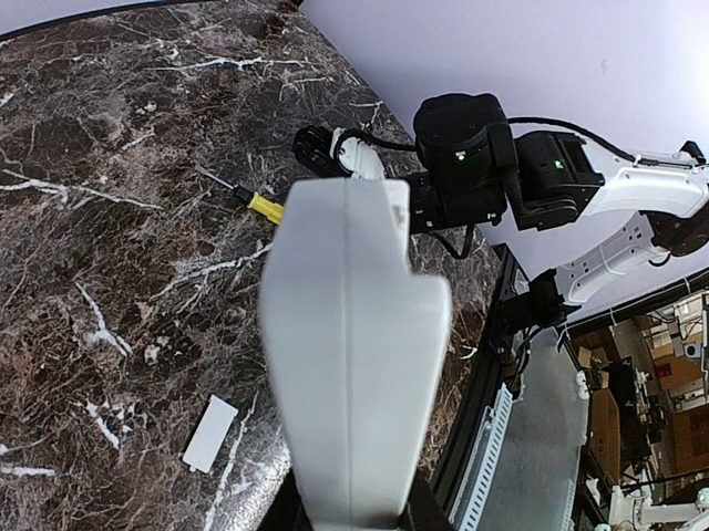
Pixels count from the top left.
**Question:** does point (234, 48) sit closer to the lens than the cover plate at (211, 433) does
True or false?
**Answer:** False.

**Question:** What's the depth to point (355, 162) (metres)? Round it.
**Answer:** Point (355, 162) sits about 0.33 m away.

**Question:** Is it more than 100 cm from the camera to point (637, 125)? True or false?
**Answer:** False.

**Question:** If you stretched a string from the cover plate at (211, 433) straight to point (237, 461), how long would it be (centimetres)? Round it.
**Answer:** It comes to 3 cm.

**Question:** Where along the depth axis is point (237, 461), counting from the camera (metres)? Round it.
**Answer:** Maybe 0.28 m.

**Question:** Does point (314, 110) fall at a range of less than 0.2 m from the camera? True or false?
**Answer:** False.

